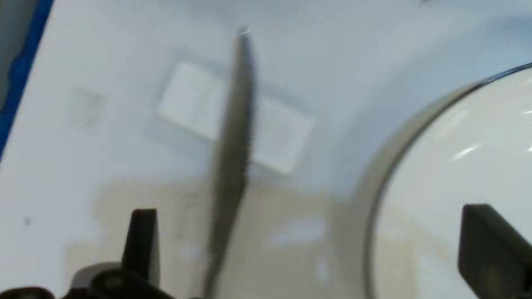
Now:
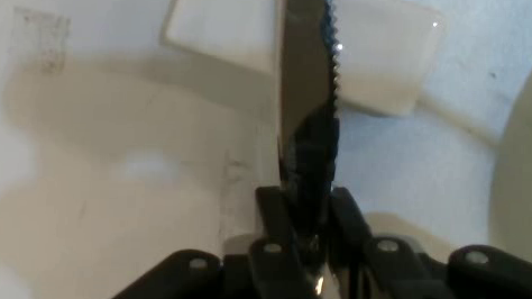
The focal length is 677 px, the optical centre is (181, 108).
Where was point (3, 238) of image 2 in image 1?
[47, 225]
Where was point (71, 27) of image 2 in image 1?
[106, 101]
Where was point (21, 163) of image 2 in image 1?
[65, 179]
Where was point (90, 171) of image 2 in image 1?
[105, 188]
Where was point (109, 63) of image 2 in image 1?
[125, 124]
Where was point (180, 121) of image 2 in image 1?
[162, 164]
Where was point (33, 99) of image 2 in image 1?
[78, 141]
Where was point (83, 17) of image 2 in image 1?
[114, 96]
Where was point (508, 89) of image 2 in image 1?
[355, 166]
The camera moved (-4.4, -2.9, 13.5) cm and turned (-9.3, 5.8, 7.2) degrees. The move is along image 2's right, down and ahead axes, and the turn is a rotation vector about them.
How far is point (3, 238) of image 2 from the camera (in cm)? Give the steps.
Same point in image 1: (47, 225)
Lens distortion: small
Corrected for the turn = (47, 225) rotated by (9.3, -5.8, -7.2) degrees = (-14, 136)
Shift in y = 136 - 238 = -102 px
Pixels from centre = 136 - 108 = 28 px
Depth = (focal length * move down - pixels from centre * move ahead) / shift = (677 * (-2.9) - 28 * 13.5) / (-102) = (-1963.3 - 378) / (-102) = -2341.3 / (-102) = 23.0 cm
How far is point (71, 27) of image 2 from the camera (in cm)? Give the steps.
Same point in image 1: (106, 101)
Lens distortion: small
Corrected for the turn = (106, 101) rotated by (9.3, -5.8, -7.2) degrees = (27, 3)
Shift in x = 27 - 71 = -44 px
Pixels from centre = 27 - 181 = -154 px
Depth = (focal length * move right - pixels from centre * move ahead) / shift = (677 * (-4.4) - (-154) * 13.5) / (-44) = (-2978.8 - (-2079)) / (-44) = -899.8 / (-44) = 20.4 cm
